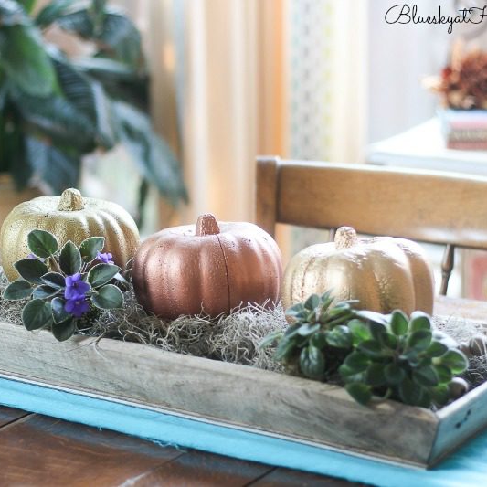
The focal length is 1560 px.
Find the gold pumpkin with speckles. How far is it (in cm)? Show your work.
Position in the image: (363, 272)
Edge pixels: (286, 269), (432, 278)
Size in the image = sqrt((432 - 286)**2 + (278 - 269)**2) = 146 px
Real size ~ 15.2 cm
Depth = focal length * real size / size in the image = 1560 * 15.2 / 146 = 162.4 cm
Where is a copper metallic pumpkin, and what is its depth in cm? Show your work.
Position in the image: (206, 269)
Edge pixels: (132, 278), (280, 259)
Size in the image = sqrt((280 - 132)**2 + (278 - 259)**2) = 149 px
Real size ~ 16.1 cm
Depth = focal length * real size / size in the image = 1560 * 16.1 / 149 = 168.6 cm
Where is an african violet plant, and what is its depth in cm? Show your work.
Position in the image: (370, 352)
Edge pixels: (269, 335), (465, 385)
Size in the image = sqrt((465 - 269)**2 + (385 - 335)**2) = 202 px
Real size ~ 19.5 cm
Depth = focal length * real size / size in the image = 1560 * 19.5 / 202 = 150.6 cm
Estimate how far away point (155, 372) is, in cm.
159.9
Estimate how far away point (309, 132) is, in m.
3.45
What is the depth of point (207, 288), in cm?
167.4
